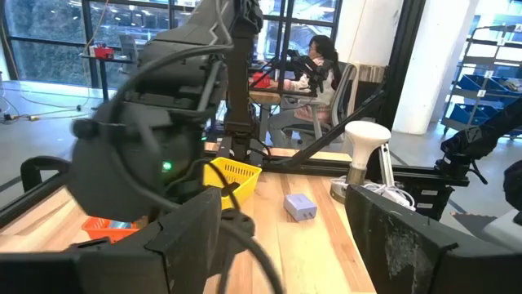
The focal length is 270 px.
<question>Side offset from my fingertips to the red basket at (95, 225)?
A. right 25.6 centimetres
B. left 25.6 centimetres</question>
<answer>B. left 25.6 centimetres</answer>
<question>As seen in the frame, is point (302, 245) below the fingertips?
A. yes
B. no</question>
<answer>A. yes</answer>
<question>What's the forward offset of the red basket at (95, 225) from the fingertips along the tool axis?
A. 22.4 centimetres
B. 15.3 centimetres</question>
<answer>A. 22.4 centimetres</answer>
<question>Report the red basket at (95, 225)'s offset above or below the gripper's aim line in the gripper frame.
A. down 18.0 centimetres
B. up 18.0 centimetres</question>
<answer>A. down 18.0 centimetres</answer>
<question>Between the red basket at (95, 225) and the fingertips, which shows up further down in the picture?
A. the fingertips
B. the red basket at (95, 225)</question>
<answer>B. the red basket at (95, 225)</answer>
